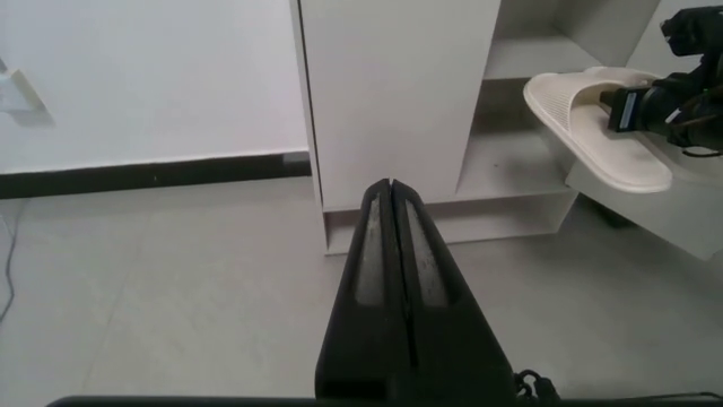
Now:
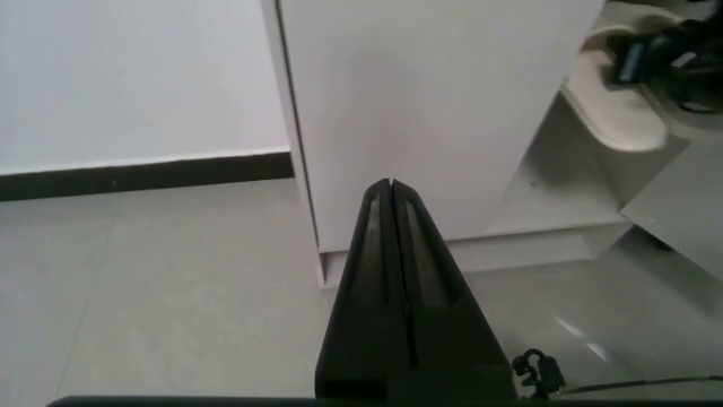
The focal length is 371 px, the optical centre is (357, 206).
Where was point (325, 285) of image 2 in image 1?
[328, 251]
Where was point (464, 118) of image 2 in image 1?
[424, 88]
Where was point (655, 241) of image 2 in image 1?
[608, 219]
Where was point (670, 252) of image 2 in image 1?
[621, 228]
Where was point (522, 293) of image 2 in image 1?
[495, 259]
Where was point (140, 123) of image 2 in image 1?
[182, 126]
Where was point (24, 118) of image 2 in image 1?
[94, 121]
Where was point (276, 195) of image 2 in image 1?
[287, 188]
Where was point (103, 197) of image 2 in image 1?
[144, 191]
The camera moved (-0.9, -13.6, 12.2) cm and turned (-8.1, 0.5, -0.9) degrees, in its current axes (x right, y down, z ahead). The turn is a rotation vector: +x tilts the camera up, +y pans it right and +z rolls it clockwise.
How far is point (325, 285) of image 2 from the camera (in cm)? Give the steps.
Same point in image 1: (328, 251)
Lens distortion: small
Without the rotation = (328, 251) rotated by (8.1, -0.5, 0.9) degrees = (325, 198)
Disparity in y = 198 − 285 = -87 px
Pixels from centre = 198 − 206 = -8 px
Depth = (focal length × move down − pixels from centre × move ahead) ÷ disparity = (371 × (-13.6) − (-8) × 12.2) ÷ (-87) = (-5045.6 − (-97.6)) ÷ (-87) = -4948 ÷ (-87) = 56.9 cm
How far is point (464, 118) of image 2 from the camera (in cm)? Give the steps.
Same point in image 1: (424, 88)
Lens distortion: small
Without the rotation = (424, 88) rotated by (8.1, -0.5, 0.9) degrees = (427, 28)
Disparity in y = 28 − 118 = -90 px
Pixels from centre = 28 − 206 = -178 px
Depth = (focal length × move down − pixels from centre × move ahead) ÷ disparity = (371 × (-13.6) − (-178) × 12.2) ÷ (-90) = (-5045.6 − (-2171.6)) ÷ (-90) = -2874 ÷ (-90) = 31.9 cm
